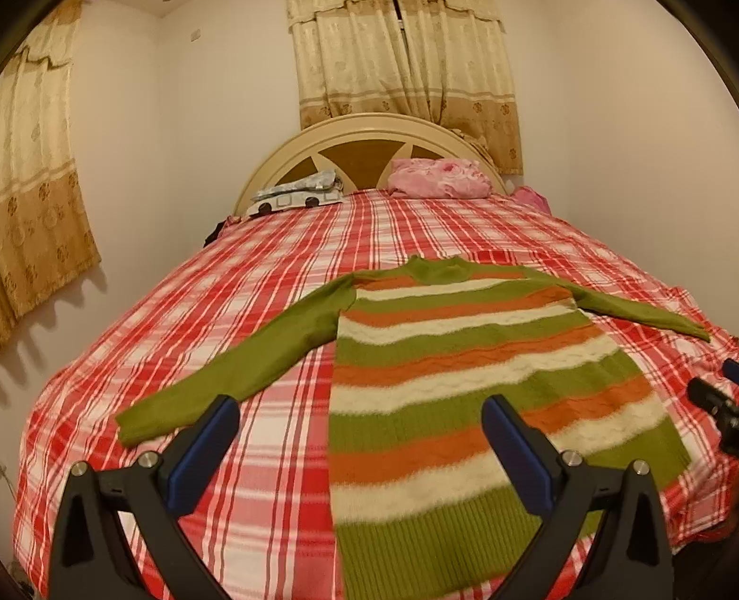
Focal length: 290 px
Q1. Let me know whether pixel x=526, y=434 is farther from the camera than 3 cm.
A1. Yes.

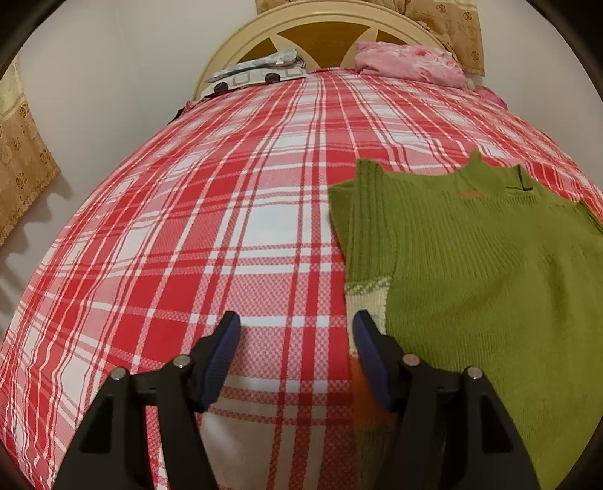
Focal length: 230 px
Q2. Let me know whether pixel x=205, y=285 is farther from the camera than 30 cm.
A2. No.

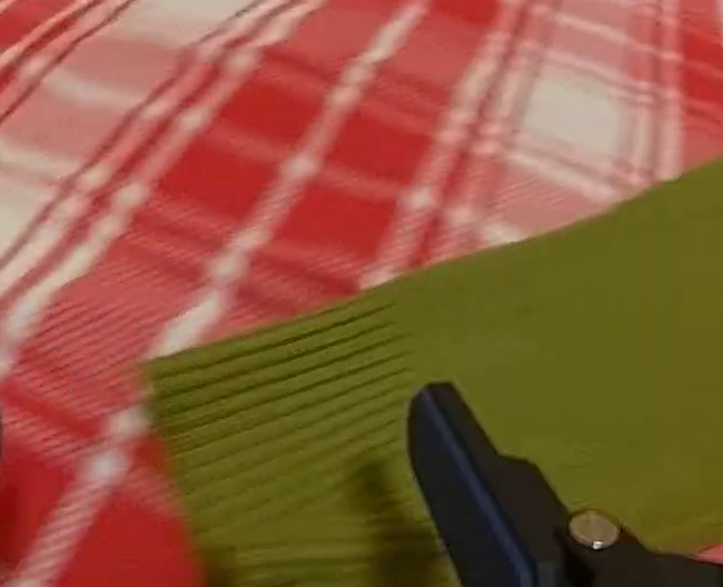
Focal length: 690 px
Q3. Let me know whether pixel x=369, y=536 is farther from the camera than 8.5 cm.
A3. Yes.

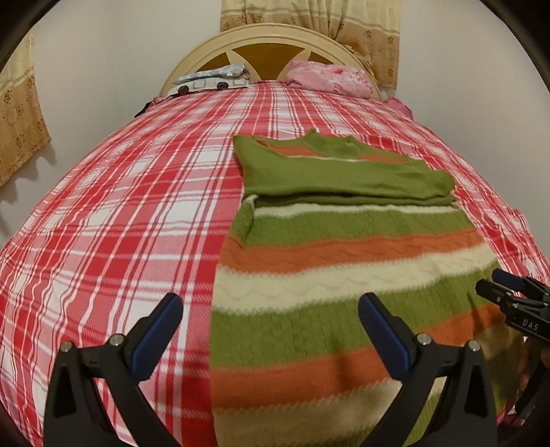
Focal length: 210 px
Q4. Let me know whether pixel x=178, y=92 is farther from the camera than 190 cm.
A4. No.

